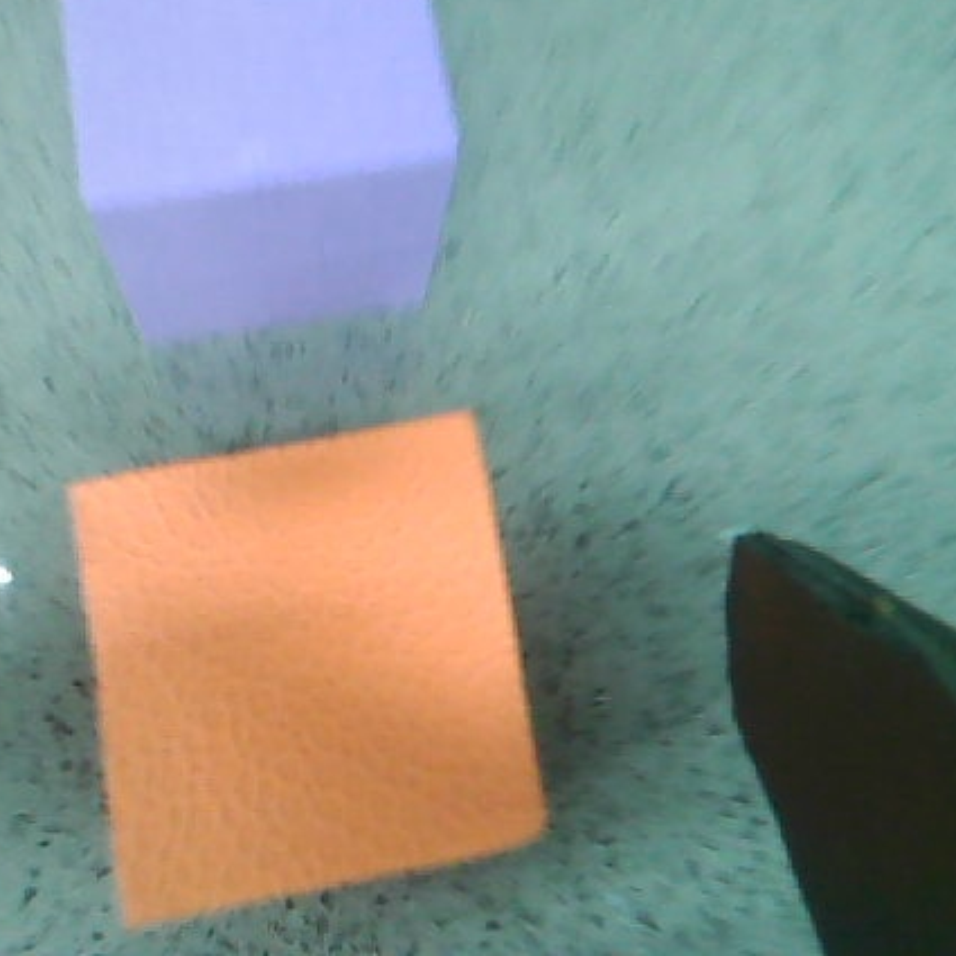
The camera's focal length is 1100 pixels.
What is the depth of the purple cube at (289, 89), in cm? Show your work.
True size ≈ 6.2 cm
Edge pixels: (73, 114), (447, 71)
Size in the image = √((447 − 73)² + (114 − 71)²) = 376 px
Depth = focal length × true size ÷ size in the image = 1100 × 6.2 ÷ 376 = 18.1 cm
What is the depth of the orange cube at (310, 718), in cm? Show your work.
True size ≈ 5.9 cm
Edge pixels: (261, 449), (341, 885)
Size in the image = √((341 − 261)² + (885 − 449)²) = 443 px
Depth = focal length × true size ÷ size in the image = 1100 × 5.9 ÷ 443 = 14.7 cm
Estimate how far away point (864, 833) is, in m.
0.08
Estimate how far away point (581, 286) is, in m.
0.24
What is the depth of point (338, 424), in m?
0.23
